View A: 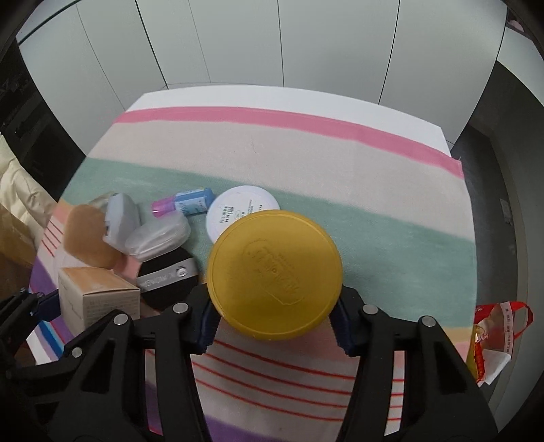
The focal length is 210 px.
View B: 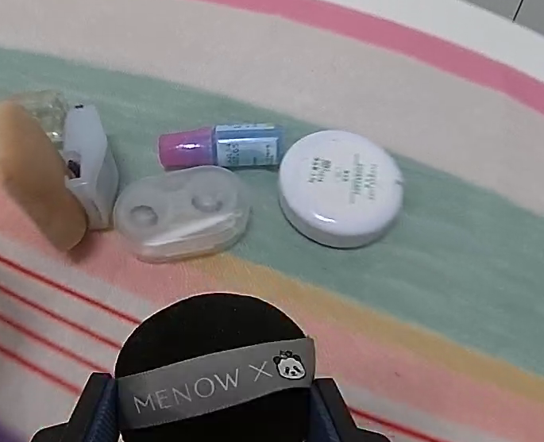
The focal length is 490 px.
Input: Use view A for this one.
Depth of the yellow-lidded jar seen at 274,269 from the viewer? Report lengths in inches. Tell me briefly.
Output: The depth is 3.3 inches.
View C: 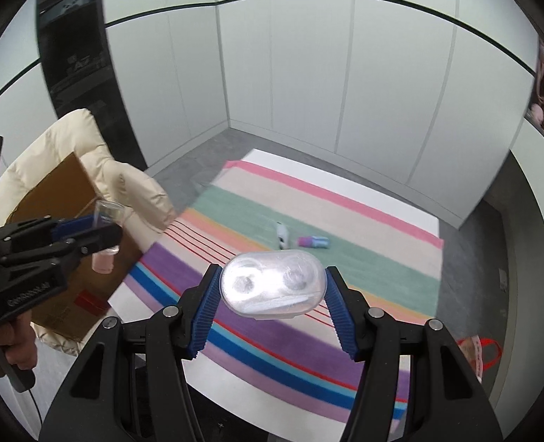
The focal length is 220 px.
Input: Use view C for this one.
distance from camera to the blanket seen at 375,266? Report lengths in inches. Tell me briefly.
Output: I'd estimate 14.2 inches.
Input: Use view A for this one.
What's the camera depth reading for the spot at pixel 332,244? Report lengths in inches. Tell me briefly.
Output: Looks like 3.4 inches.
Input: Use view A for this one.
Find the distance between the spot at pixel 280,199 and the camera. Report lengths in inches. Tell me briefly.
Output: I'd estimate 6.7 inches.
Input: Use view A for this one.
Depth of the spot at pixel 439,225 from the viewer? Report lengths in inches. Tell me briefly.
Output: Around 5.7 inches.
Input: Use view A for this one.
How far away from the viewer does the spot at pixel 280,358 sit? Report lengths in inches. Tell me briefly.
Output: 4.5 inches from the camera.
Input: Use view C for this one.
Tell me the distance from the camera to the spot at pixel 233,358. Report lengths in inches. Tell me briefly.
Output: Approximately 10.7 inches.
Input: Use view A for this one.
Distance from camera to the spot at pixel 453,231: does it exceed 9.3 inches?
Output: No.
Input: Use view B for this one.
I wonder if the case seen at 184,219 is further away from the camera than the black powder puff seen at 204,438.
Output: Yes.
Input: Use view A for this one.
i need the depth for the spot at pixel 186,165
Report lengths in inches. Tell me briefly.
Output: Close to 7.8 inches.
